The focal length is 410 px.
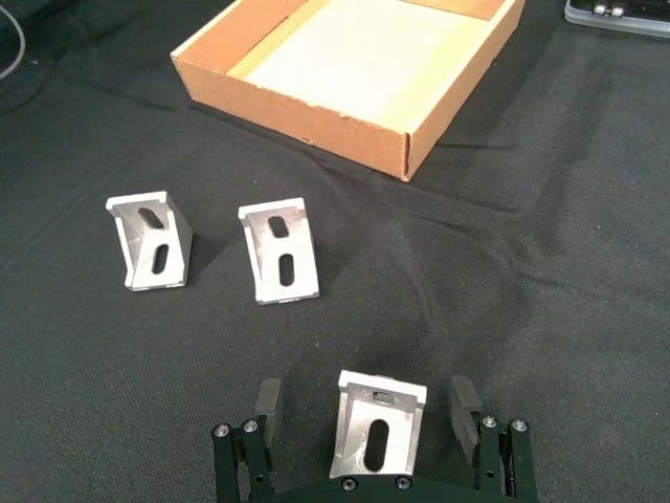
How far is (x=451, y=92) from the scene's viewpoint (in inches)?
10.45

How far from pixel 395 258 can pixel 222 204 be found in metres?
0.121

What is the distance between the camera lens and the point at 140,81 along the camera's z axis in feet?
1.183

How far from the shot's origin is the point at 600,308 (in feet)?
0.704

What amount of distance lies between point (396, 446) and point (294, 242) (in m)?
0.121

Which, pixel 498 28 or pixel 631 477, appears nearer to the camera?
pixel 631 477

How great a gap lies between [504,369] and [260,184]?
0.188 m

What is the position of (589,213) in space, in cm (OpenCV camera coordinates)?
(15.3, -2.3, 24.5)

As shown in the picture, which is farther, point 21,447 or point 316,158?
point 316,158

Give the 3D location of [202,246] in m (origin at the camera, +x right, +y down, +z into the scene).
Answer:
(-0.083, -0.004, 0.260)

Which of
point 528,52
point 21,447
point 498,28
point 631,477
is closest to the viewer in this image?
point 631,477

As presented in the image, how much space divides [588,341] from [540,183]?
103 millimetres

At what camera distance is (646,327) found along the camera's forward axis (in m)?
0.207

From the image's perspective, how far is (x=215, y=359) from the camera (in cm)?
22.0

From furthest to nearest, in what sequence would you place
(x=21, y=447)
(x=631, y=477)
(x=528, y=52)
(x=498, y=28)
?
1. (x=528, y=52)
2. (x=498, y=28)
3. (x=21, y=447)
4. (x=631, y=477)

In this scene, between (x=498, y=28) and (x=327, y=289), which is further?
(x=498, y=28)

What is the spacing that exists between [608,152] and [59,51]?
48.5cm

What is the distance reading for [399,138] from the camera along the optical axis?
24.2cm

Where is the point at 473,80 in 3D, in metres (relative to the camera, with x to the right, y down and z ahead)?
(0.102, -0.126, 0.300)

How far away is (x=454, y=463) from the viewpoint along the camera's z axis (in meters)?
0.184

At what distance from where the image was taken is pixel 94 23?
42.1 cm

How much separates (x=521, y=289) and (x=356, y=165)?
132 mm

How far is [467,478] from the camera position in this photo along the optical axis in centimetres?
18.1
